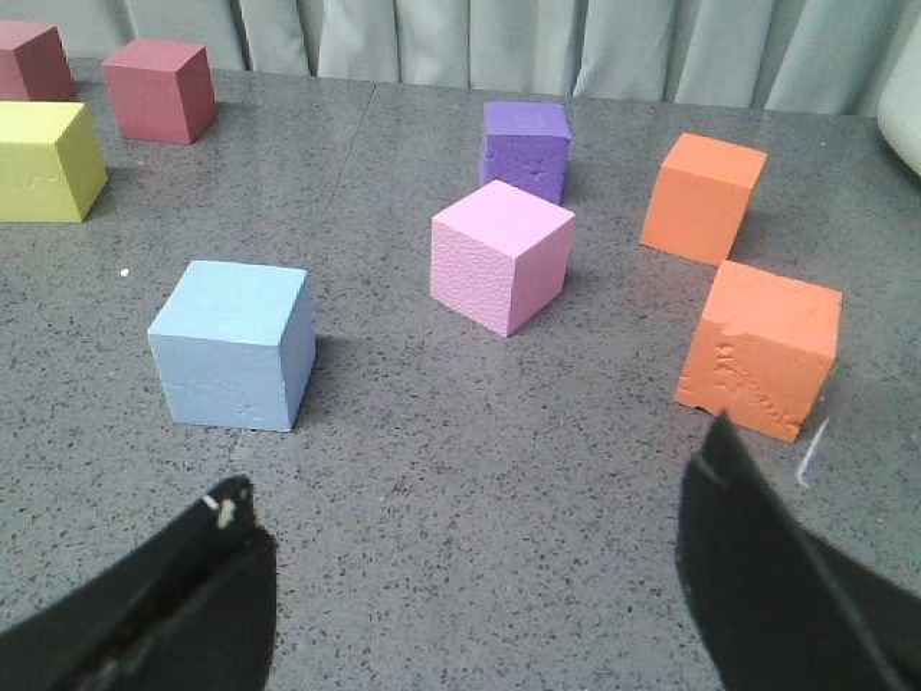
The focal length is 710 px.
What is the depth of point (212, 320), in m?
0.330
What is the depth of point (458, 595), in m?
0.297
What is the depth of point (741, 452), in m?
0.108
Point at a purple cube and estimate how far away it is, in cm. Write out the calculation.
Location: (525, 136)
Edges: (483, 148), (567, 154)
Size in pixels = √((567 − 483)² + (154 − 148)²) = 84 px
Real size ≈ 6.1 cm
Depth = focal length × real size / size in pixels = 710 × 6.1 / 84 = 51.6 cm
